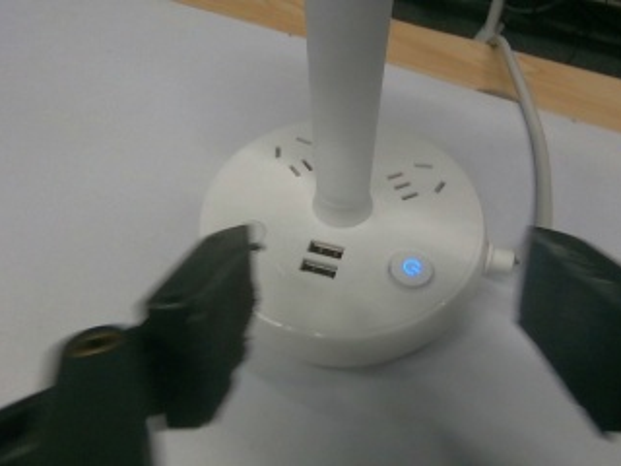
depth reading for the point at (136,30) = 0.320 m
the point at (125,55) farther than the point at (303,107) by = 0.039 m
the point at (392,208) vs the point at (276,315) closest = The point at (276,315)
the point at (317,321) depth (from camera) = 0.143 m
